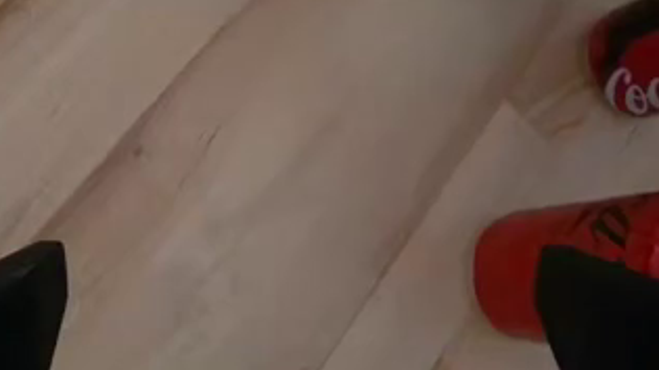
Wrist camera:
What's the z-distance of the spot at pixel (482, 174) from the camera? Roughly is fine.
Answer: Roughly 37 cm.
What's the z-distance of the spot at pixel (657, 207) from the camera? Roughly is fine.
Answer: Roughly 26 cm.
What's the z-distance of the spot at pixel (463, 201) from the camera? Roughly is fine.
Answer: Roughly 36 cm.
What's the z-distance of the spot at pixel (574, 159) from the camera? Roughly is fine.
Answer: Roughly 39 cm.
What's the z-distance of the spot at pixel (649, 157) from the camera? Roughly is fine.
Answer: Roughly 41 cm.
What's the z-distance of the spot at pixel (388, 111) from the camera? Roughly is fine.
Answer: Roughly 35 cm.
